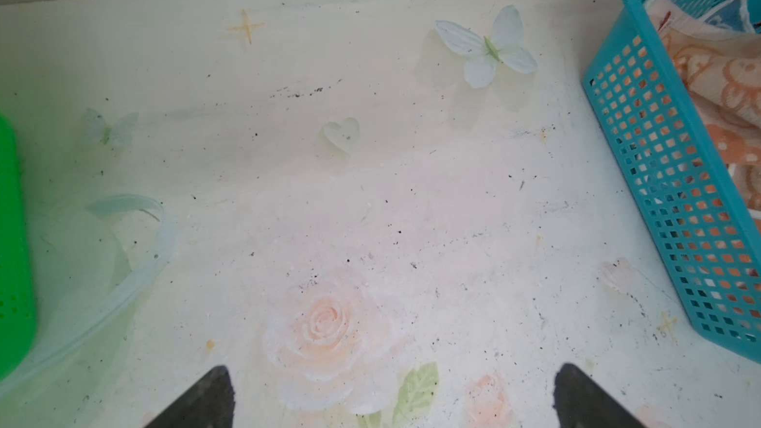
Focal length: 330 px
Suppose the pale butterfly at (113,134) gets flicked horizontally so it crosses the whole picture before leaving. Does it go left or right?
Right.
Would the pale butterfly mostly fit inside a crop of the image's right half?
No.
